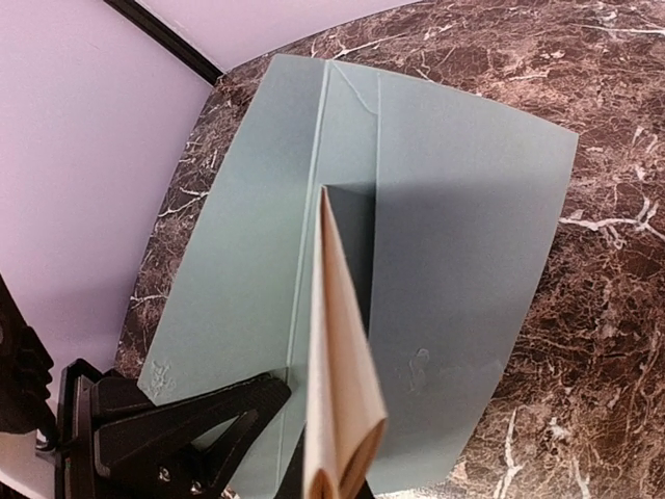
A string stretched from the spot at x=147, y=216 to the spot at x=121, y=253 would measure 93 mm.
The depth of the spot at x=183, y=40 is 661 mm.
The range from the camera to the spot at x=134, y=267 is 626 mm.
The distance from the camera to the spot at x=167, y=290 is 513 mm.
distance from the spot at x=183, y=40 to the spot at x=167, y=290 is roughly 558 mm
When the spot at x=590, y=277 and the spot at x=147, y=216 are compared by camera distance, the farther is the spot at x=147, y=216.
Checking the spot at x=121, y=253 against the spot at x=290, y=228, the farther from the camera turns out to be the spot at x=121, y=253.
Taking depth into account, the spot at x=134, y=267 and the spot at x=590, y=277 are 701 mm apart.
